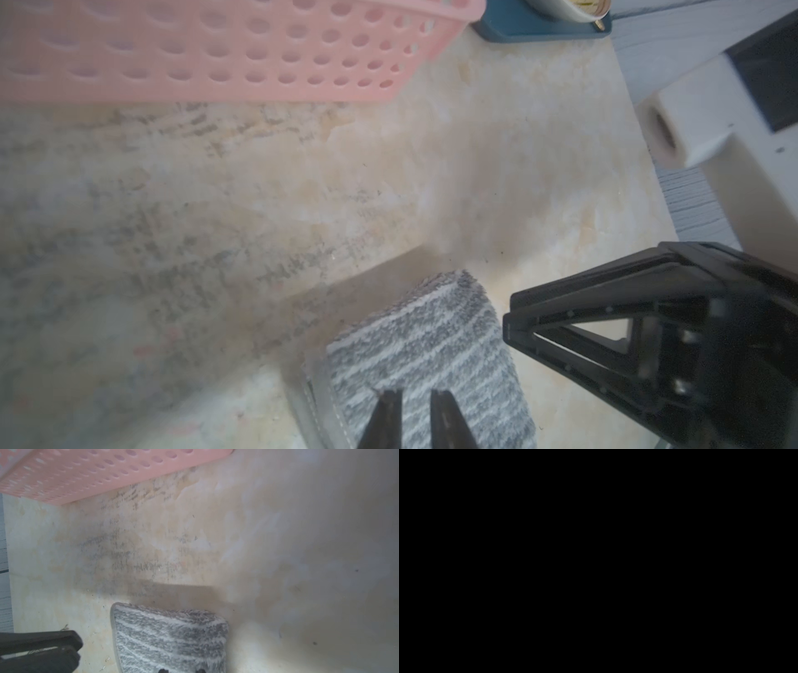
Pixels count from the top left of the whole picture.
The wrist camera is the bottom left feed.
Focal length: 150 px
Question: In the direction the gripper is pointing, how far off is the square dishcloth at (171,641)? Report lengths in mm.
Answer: About 23mm, forward only.

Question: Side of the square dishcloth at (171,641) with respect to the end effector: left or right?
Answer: Should be left.

